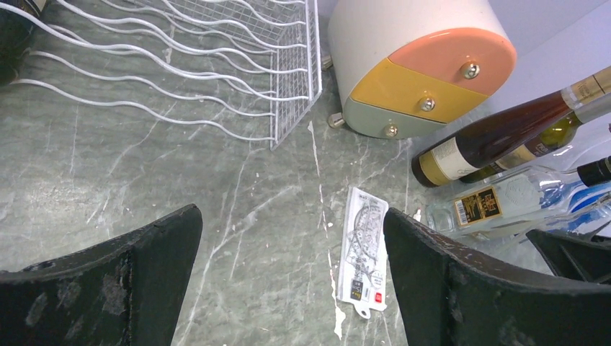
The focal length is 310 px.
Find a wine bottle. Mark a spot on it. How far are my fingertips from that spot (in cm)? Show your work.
Where the fingertips would meet: pixel (291, 211), depth ≈ 14.9 cm
Wine bottle: pixel (488, 138), depth ≈ 47.8 cm
Ahead = object depth − fingertip depth = 47.8 − 14.9 = 32.9 cm
Right of the fingertips ≈ 29.2 cm
Down from the fingertips ≈ -7.4 cm
Straight-line distance = √(ahead² + right² + down²) = √(32.9² + 29.2² + (-7.4)²) = 44.6 cm
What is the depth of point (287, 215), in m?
0.432
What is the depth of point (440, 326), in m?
0.086
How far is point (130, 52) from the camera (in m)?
0.409
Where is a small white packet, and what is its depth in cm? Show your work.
Location: (362, 290)
Opposite edges: (361, 316), (363, 192)
Span in the image = √((363 − 361)² + (316 − 192)²) = 124 px
Real span ≈ 18.7 cm
Distance = focal length × real span ÷ span in the image = 310 × 18.7 ÷ 124 = 46.8 cm
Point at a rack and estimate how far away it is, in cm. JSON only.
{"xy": [266, 57], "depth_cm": 52.0}
